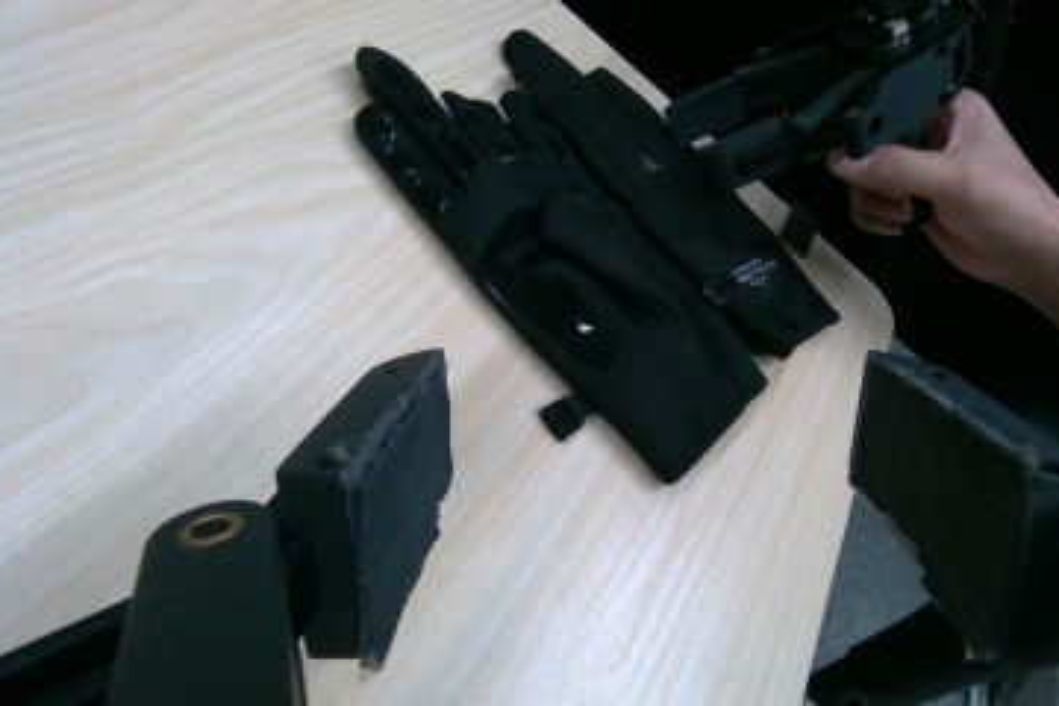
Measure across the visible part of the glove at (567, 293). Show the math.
Actual span ~ 21.0 cm
Edges: (358, 56), (704, 449)
Span in pixels = sqrt((704 - 358)**2 + (449 - 56)**2) = 524 px
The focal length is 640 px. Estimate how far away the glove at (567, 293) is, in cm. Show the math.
Depth = focal length * actual span / span in pixels = 640 * 21.0 / 524 = 25.6 cm
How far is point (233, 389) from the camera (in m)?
0.18
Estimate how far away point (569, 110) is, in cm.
30.7
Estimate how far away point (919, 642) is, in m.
0.42
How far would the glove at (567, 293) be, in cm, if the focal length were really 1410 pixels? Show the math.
Depth = focal length * actual span / span in pixels = 1410 * 21.0 / 524 = 56.5 cm
